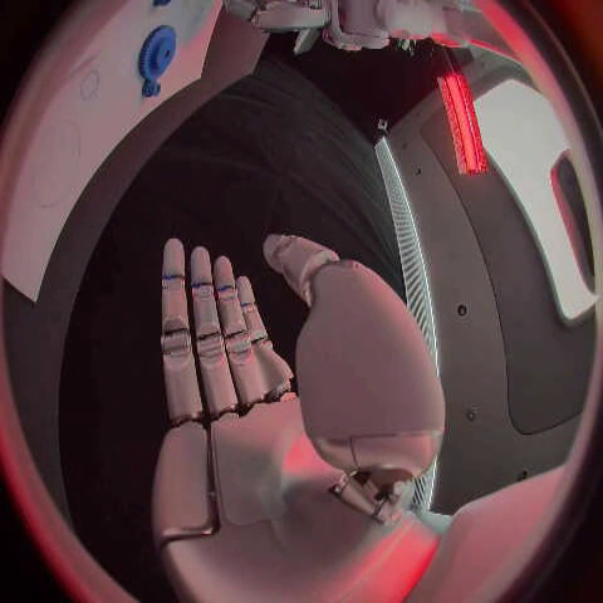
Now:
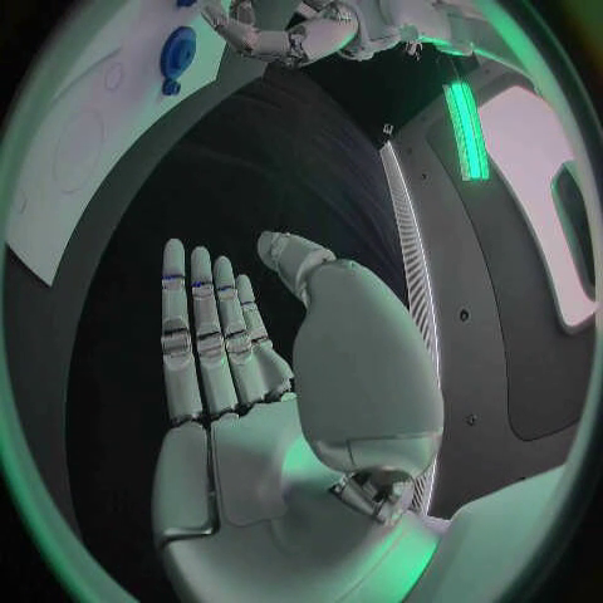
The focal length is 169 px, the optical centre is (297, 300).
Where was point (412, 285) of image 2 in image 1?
[409, 283]
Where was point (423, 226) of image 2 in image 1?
[420, 223]
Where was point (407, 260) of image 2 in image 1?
[404, 258]
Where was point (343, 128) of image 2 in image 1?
[338, 126]
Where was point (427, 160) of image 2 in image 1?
[423, 156]
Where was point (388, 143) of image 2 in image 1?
[383, 140]
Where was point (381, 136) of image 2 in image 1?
[375, 132]
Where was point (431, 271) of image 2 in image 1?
[429, 269]
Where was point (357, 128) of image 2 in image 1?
[352, 126]
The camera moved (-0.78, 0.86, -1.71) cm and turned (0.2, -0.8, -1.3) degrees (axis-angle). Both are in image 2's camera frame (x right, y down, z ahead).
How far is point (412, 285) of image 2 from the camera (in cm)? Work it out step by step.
Match in image 1: (409, 283)
Lens distortion: too large to triangulate
Estimated depth ≈ 163.4 cm
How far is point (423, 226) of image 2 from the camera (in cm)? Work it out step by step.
Match in image 1: (420, 223)
Lens distortion: too large to triangulate
Estimated depth ≈ 155.4 cm
